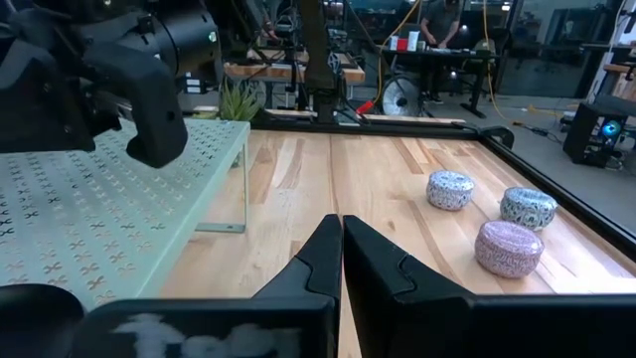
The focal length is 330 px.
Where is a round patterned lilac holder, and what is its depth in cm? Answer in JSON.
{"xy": [509, 247], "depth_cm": 33.2}
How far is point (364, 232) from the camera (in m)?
0.090
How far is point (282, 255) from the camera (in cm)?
36.1
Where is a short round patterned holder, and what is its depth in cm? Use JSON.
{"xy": [451, 185], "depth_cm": 45.5}
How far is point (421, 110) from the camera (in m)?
3.529
